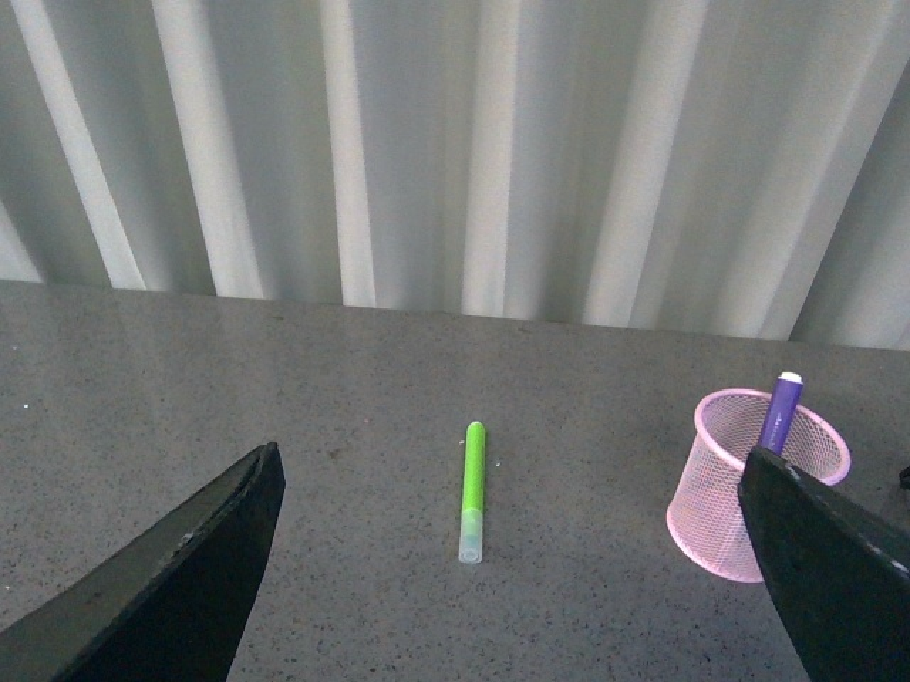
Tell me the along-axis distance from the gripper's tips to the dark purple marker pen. 0.227 meters.
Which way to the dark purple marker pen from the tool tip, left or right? Right.
